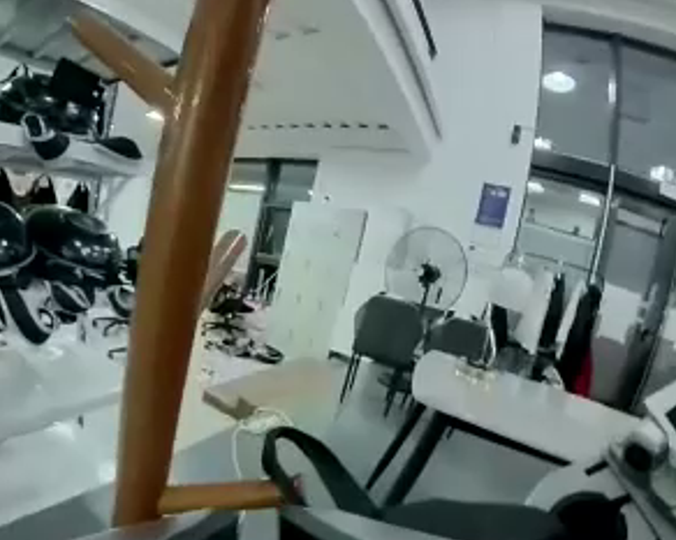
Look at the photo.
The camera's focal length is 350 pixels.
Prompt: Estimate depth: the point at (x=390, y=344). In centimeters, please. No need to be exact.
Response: 222 centimeters from the camera.

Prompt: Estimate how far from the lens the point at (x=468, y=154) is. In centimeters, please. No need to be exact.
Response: Estimated at 408 centimeters.

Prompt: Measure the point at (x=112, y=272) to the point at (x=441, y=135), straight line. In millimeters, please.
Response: Straight line: 4042 millimeters.

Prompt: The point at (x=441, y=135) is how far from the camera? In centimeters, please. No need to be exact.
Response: The depth is 414 centimeters.

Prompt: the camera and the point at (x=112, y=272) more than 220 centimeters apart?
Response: no

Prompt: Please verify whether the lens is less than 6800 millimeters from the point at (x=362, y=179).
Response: yes

